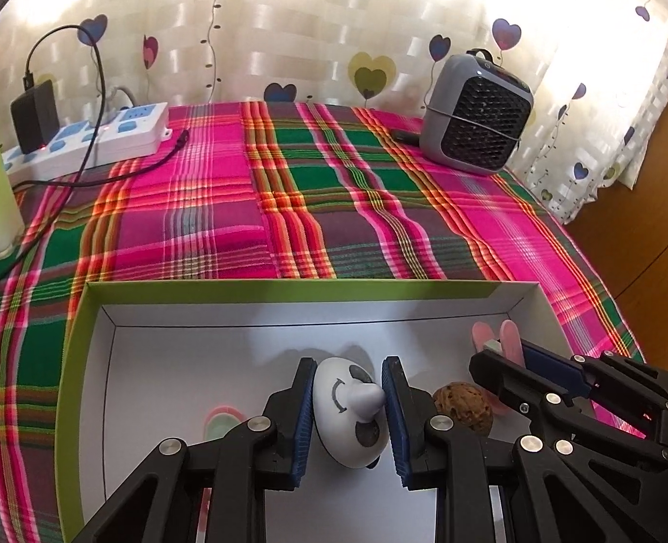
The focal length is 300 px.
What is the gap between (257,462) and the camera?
6.4 cm

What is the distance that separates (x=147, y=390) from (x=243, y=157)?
19.6cm

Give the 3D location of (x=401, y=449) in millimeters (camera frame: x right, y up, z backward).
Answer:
(18, -49, -70)

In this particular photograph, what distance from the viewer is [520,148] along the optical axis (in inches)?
19.87

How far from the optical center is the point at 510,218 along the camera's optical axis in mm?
271

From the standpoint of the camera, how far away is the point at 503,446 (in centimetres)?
6.3

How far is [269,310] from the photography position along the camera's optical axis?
12.8 centimetres

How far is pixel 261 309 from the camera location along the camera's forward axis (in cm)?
12.6

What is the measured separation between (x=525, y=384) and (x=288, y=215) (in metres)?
0.17

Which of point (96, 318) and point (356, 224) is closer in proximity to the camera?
point (96, 318)

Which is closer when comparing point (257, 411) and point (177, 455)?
point (177, 455)

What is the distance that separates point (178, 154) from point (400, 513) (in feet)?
0.96

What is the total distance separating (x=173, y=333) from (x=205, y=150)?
178 millimetres

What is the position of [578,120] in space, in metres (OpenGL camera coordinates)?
(0.620, 0.410, -0.500)

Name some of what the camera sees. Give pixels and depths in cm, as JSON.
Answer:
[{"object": "panda toy", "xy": [346, 412], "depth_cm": 9.6}]

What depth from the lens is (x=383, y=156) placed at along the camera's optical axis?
284 mm

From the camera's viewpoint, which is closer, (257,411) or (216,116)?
(257,411)

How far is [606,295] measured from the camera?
0.776 feet
